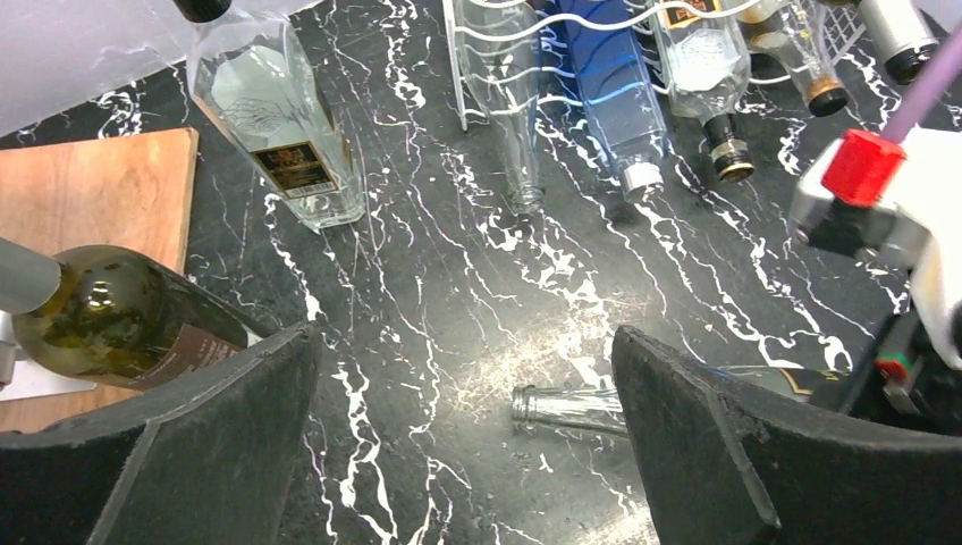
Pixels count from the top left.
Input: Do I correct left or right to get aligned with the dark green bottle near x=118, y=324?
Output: left
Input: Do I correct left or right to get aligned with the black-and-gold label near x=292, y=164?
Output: left
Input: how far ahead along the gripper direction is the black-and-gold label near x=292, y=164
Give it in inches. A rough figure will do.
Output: about 9 inches
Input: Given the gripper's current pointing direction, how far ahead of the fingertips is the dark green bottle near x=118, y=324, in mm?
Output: about 60 millimetres
